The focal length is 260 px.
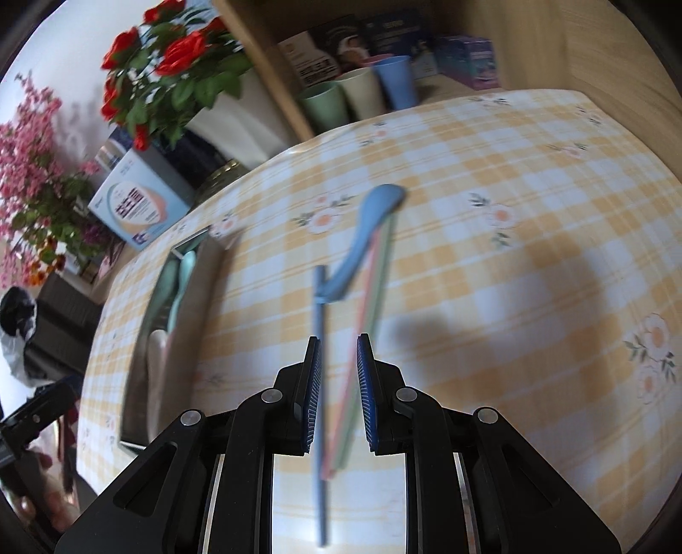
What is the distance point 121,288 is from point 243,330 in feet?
1.671

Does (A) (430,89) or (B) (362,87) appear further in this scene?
(A) (430,89)

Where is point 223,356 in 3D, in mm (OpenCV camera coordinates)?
(-109, 71, 231)

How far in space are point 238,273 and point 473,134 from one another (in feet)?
1.108

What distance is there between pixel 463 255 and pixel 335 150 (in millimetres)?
257

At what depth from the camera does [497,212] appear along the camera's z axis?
19.3 cm

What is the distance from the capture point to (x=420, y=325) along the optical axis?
173mm

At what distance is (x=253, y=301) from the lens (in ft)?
0.830

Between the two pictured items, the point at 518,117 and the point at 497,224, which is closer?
the point at 497,224

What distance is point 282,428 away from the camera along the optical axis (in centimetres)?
6.6

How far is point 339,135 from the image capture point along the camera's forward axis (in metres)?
0.365

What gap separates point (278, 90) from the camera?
30.8cm

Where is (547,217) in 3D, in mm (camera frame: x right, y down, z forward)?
(182, -56, 168)

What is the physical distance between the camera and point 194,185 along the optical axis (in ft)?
1.979

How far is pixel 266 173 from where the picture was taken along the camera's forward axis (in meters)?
0.393

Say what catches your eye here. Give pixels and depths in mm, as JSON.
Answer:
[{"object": "blue chopstick", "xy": [322, 497], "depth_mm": 131}, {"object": "blue spoon", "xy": [362, 235], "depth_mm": 230}]

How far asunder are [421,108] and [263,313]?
38.8 centimetres

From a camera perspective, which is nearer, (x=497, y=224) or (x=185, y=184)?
(x=497, y=224)
